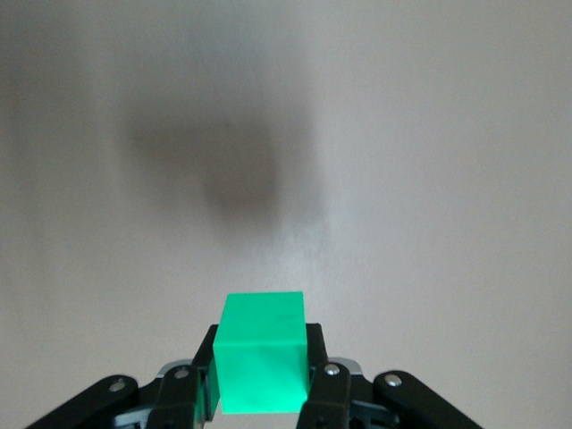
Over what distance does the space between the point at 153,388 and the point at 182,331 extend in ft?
0.546

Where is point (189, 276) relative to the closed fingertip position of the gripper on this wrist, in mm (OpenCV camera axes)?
(-65, -13, 102)

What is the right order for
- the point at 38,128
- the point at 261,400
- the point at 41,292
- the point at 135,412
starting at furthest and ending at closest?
the point at 41,292
the point at 38,128
the point at 261,400
the point at 135,412

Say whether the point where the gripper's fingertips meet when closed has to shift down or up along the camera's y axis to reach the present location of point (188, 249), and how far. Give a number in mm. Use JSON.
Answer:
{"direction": "up", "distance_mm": 34}

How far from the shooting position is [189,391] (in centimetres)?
10.5

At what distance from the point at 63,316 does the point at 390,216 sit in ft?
0.869

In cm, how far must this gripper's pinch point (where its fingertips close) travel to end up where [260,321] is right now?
3.1

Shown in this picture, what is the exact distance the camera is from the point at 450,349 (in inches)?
11.37

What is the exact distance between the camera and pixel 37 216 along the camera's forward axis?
0.252m

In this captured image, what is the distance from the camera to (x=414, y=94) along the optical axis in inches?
9.88

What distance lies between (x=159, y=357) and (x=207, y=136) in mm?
179

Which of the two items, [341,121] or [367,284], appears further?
[367,284]

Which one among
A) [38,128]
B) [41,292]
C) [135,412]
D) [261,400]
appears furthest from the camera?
[41,292]

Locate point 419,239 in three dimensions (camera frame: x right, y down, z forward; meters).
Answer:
(0.103, 0.019, 0.270)

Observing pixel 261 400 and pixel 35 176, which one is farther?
pixel 35 176

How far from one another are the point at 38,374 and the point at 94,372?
0.140ft

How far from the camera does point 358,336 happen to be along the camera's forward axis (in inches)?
11.10

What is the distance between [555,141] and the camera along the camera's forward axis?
10.32 inches

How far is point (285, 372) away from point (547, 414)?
1.029 feet

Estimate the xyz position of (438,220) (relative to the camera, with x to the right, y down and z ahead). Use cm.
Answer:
(11.7, 0.3, 26.8)

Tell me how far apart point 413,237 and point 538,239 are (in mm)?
104

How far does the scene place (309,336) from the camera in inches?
5.63

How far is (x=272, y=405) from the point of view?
0.131 meters

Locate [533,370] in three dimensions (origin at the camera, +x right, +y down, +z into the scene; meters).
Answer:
(0.212, 0.134, 0.296)

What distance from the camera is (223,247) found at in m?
0.263

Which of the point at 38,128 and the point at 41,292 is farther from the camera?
the point at 41,292

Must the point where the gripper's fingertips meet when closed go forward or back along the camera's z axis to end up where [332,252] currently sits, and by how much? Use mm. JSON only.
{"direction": "forward", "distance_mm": 105}
